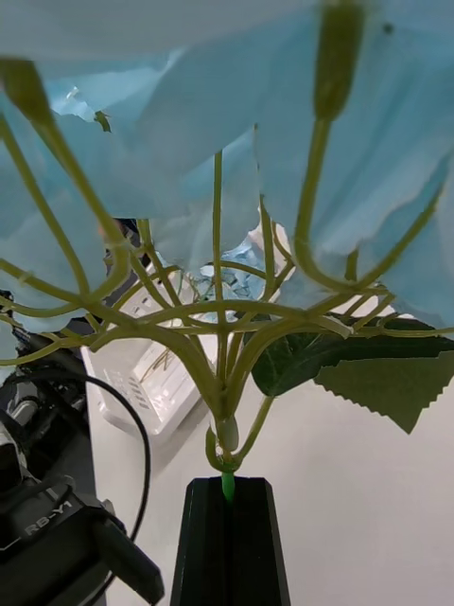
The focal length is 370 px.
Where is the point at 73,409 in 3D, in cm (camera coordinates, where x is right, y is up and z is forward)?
(-55.8, -39.5, 138.8)

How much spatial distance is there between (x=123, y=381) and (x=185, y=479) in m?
0.235

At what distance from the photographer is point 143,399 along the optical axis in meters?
0.673

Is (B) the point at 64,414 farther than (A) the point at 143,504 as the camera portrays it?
Yes

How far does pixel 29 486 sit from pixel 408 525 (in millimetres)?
318

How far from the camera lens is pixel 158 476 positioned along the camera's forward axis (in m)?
0.580

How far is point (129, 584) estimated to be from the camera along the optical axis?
0.744 feet

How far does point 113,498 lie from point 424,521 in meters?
0.490

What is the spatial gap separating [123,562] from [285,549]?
0.231m

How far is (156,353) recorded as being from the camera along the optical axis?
75.9 centimetres

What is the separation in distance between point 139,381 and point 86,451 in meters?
1.710

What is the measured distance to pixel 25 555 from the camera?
0.217m

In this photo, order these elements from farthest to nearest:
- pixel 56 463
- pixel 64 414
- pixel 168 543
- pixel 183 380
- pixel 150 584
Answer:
1. pixel 56 463
2. pixel 64 414
3. pixel 183 380
4. pixel 168 543
5. pixel 150 584

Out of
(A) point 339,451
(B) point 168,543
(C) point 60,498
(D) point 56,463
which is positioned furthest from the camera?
(D) point 56,463

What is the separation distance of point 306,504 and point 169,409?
0.296 metres

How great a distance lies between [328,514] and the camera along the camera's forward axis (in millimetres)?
380

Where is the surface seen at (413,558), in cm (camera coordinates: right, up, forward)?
(16.4, -21.8, 31.5)

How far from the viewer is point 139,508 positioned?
56.2 cm

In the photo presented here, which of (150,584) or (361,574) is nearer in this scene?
(150,584)

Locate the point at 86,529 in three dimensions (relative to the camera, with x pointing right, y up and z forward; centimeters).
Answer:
(-8.9, -14.8, 24.1)

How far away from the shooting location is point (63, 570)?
229 millimetres

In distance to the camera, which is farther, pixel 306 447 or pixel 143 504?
pixel 143 504

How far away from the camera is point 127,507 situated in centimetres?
58.9
